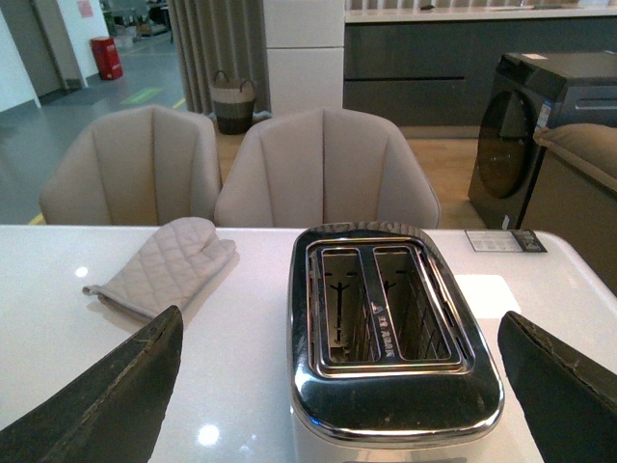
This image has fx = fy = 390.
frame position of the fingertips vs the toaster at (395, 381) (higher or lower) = higher
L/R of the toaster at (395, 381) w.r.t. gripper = right
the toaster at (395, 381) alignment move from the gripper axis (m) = 0.052 to the right, 0.149 down
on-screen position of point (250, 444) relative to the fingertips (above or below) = below
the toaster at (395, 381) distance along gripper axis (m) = 0.102
